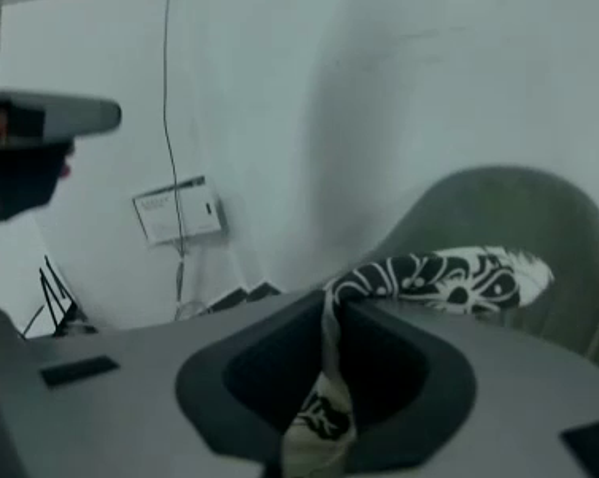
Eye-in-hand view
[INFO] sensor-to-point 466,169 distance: 342 mm
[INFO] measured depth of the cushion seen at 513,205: 266 mm
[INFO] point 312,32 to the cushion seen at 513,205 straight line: 541 mm
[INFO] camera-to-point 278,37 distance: 488 mm
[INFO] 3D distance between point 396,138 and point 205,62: 815 mm
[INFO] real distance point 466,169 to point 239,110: 730 mm
